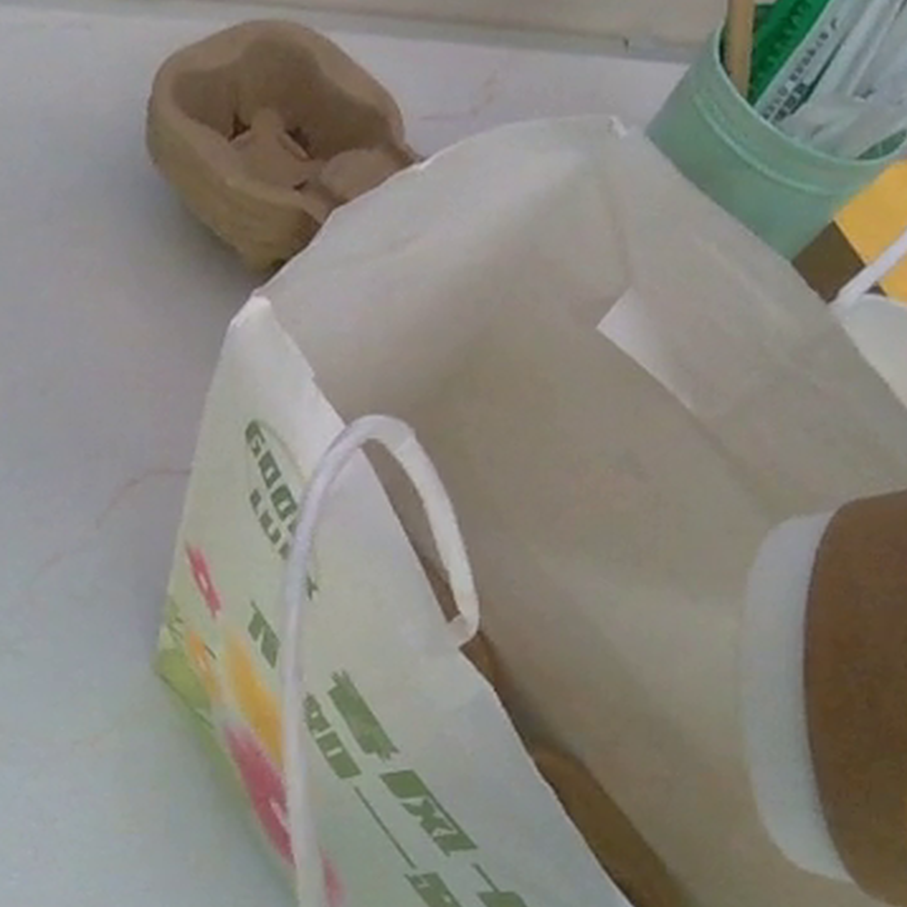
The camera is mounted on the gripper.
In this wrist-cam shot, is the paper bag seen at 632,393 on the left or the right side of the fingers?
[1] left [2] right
2
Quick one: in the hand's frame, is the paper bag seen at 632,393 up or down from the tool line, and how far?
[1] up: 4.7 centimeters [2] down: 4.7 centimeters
2
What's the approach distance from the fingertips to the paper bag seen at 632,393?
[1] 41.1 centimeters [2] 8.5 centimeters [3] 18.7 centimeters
3
